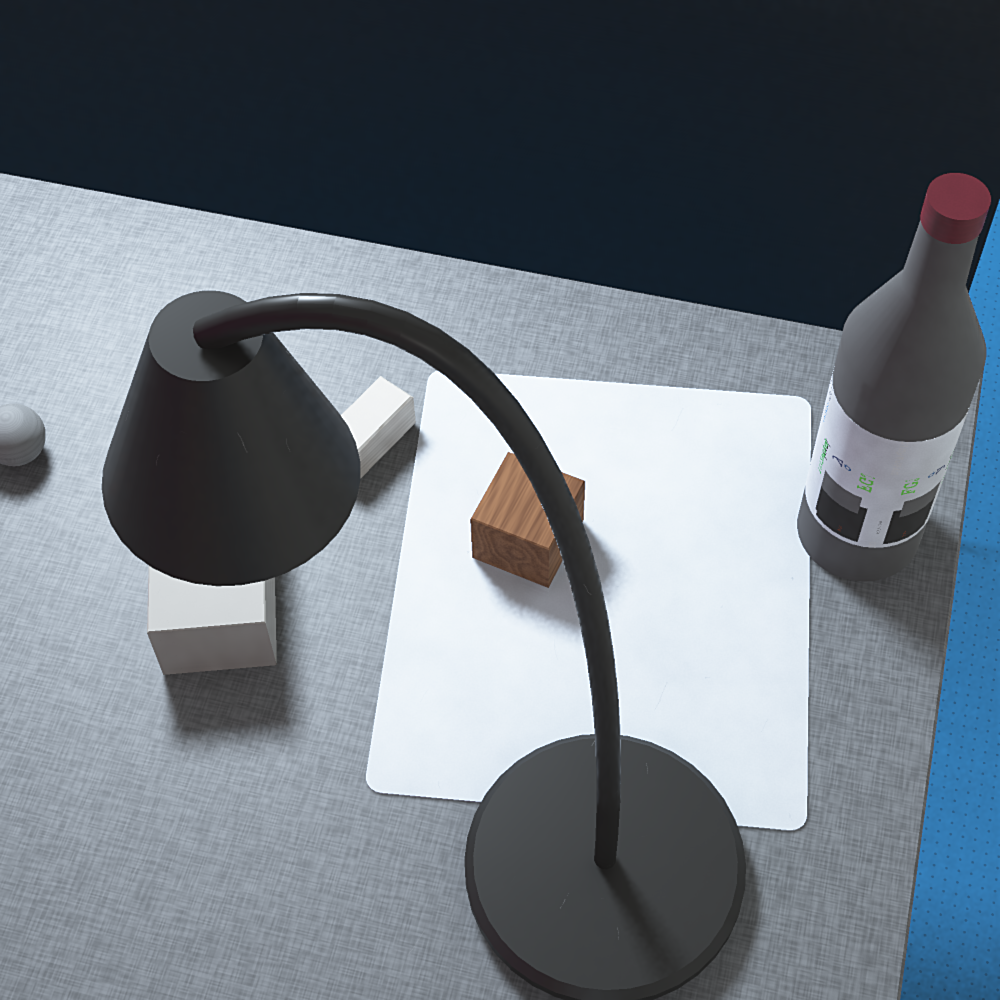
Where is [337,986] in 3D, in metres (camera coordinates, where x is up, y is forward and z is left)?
(-0.261, 0.936, 0.087)

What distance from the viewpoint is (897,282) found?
88.9 centimetres

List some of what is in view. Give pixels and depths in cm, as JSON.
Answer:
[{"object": "block", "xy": [379, 420], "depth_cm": 109.8}, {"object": "bottle", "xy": [898, 397], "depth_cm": 90.8}]

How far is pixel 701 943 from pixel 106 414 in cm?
51.3

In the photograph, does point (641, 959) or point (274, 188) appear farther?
point (274, 188)

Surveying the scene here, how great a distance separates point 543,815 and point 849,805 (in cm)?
17.5

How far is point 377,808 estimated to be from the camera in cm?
99.1

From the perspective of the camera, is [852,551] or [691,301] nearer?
[852,551]

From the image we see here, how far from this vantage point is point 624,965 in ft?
3.020

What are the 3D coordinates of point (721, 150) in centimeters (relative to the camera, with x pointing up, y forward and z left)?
(28.3, 141.3, -17.9)

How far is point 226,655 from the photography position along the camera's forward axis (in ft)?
3.359

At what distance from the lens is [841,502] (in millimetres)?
1005

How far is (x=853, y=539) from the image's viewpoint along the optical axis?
1.027m

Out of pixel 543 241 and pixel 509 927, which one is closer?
pixel 509 927

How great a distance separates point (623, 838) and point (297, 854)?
182 mm

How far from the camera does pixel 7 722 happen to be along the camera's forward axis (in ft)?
3.355

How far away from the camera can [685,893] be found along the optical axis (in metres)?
0.941

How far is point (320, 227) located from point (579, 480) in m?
0.658
